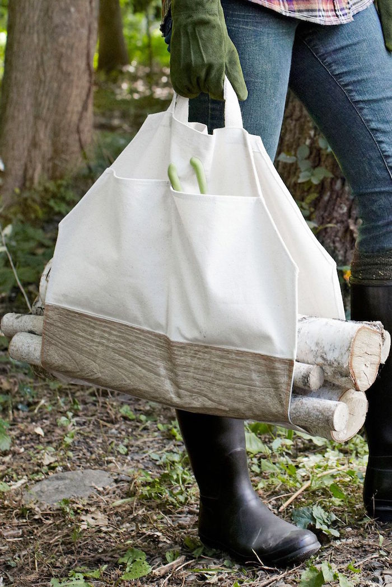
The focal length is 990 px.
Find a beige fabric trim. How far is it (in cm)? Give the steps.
Location: (166, 367)
Edges: (43, 337), (288, 397)
Span in pixels = sqrt((288 - 43)^2 + (397 - 337)^2) = 252 px
Physical span ≈ 41.5 cm
Distance from the camera = focal length * physical span / span in pixels = 990 * 41.5 / 252 = 163.0 cm
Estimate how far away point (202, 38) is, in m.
1.60
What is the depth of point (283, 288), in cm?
152.0
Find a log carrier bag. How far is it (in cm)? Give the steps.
Location: (187, 275)
Edges: (173, 406), (225, 80)
Span in pixels = sqrt((225 - 173)^2 + (406 - 80)^2) = 330 px
Physical span ≈ 54.2 cm
Distance from the camera = focal length * physical span / span in pixels = 990 * 54.2 / 330 = 162.6 cm
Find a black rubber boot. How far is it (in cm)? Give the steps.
Location: (236, 497)
Edges: (182, 410), (280, 566)
Span in pixels = sqrt((280 - 182)^2 + (566 - 410)^2) = 184 px
Physical span ≈ 34.1 cm
Distance from the camera = focal length * physical span / span in pixels = 990 * 34.1 / 184 = 183.5 cm
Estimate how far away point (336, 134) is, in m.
1.82
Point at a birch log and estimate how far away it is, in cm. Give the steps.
Location: (341, 350)
Edges: (297, 330), (378, 366)
Span in pixels = sqrt((378 - 297)^2 + (366 - 330)^2) = 89 px
Physical span ≈ 14.0 cm
Distance from the camera = focal length * physical span / span in pixels = 990 * 14.0 / 89 = 155.7 cm
